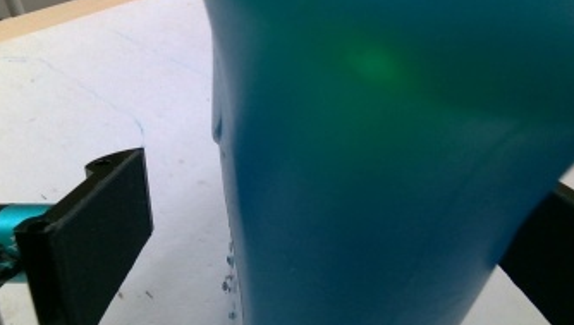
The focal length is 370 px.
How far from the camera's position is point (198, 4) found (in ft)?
1.326

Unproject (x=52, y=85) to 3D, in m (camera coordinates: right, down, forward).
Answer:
(-0.179, -0.059, 0.277)

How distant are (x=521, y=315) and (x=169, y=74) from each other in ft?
0.912

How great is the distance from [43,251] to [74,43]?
1.061 feet

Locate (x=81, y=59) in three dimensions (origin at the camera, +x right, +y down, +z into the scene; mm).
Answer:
(-172, -86, 305)

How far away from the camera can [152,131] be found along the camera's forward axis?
248 millimetres

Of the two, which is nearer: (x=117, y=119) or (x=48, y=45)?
(x=117, y=119)

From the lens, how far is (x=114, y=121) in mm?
252

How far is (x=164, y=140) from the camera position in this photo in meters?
0.243

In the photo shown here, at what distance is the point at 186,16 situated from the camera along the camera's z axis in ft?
1.249

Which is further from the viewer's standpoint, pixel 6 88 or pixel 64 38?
pixel 64 38

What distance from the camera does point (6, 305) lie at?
0.158m

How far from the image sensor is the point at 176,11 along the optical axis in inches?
15.26

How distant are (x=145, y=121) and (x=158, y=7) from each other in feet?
0.645

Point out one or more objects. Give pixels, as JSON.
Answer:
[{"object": "blue bottle", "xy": [392, 165]}]

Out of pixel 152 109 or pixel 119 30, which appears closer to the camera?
pixel 152 109

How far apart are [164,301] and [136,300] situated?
0.48 inches

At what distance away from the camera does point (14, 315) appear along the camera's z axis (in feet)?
0.509
